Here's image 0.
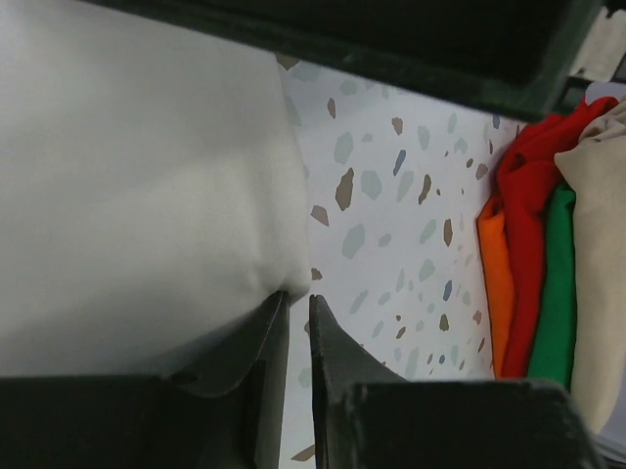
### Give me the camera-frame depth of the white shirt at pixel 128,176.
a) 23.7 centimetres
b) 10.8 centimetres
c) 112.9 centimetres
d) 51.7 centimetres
b

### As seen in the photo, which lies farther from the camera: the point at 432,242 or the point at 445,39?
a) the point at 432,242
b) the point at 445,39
a

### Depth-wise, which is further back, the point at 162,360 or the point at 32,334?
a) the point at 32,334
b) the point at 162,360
b

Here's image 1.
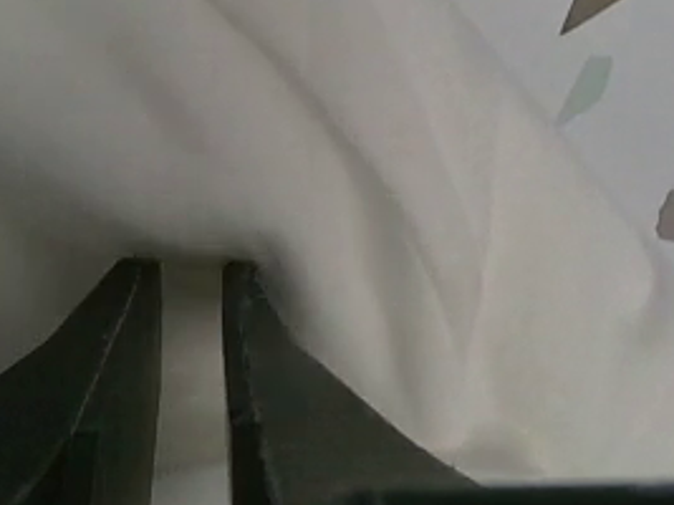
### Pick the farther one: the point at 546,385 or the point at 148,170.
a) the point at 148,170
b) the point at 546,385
b

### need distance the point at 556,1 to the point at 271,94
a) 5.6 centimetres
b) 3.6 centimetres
a

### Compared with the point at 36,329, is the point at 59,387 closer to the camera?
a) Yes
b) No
a

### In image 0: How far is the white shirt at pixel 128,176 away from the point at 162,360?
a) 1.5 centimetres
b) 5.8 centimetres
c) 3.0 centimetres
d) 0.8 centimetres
b

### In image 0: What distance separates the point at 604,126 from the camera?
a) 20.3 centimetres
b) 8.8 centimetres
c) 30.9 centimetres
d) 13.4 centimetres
c

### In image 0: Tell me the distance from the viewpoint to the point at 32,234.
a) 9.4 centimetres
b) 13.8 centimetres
a

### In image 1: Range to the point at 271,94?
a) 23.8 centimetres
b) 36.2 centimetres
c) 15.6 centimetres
c

